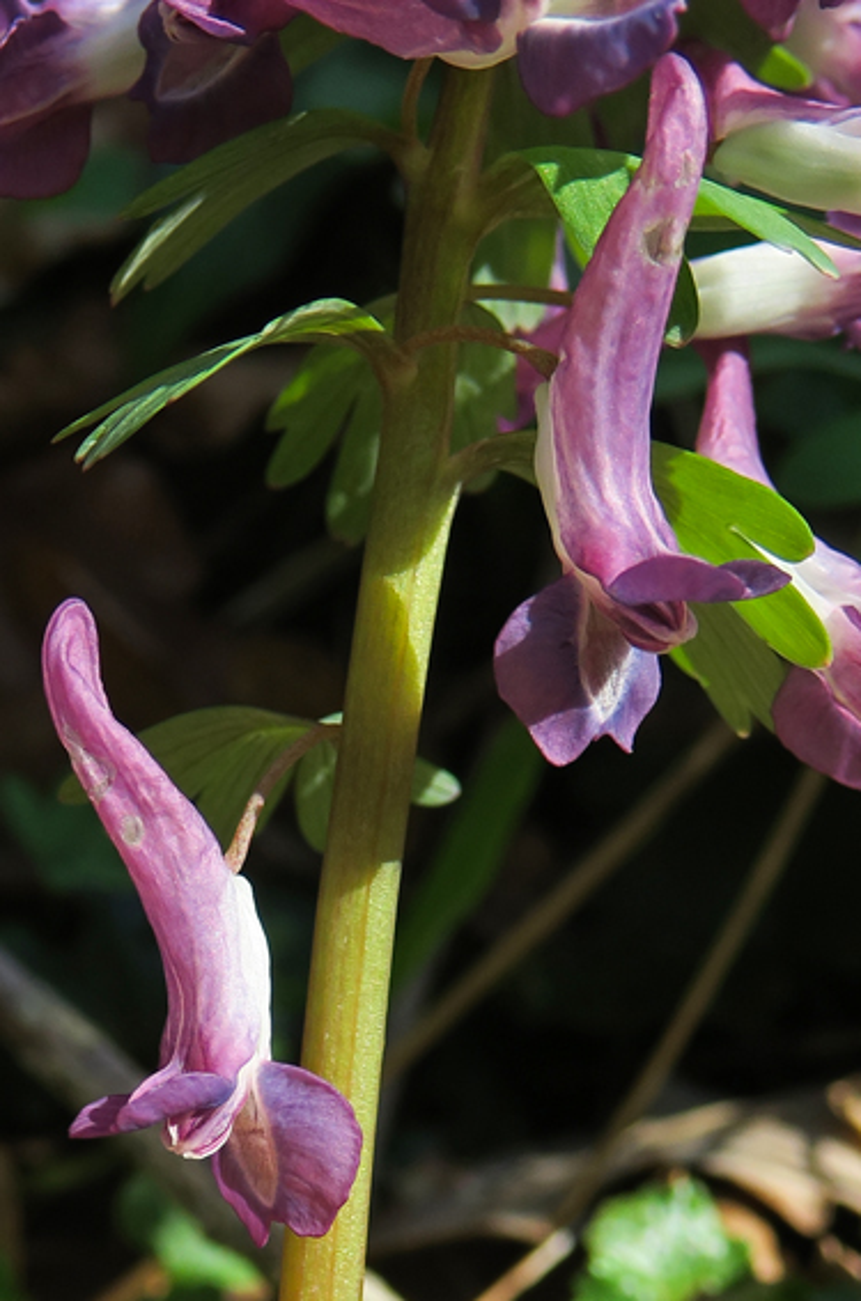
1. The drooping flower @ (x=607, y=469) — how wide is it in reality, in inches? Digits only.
0.4
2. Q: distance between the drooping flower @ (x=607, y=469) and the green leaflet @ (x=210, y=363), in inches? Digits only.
0.6
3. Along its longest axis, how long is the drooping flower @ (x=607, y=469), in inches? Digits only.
1.0
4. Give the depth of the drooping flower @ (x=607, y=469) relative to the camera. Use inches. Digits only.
2.7
